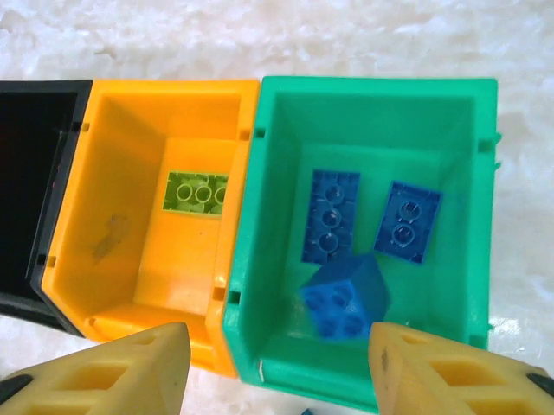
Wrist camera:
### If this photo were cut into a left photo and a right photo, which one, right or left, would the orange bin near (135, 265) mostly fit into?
left

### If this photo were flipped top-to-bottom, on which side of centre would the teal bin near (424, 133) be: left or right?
right

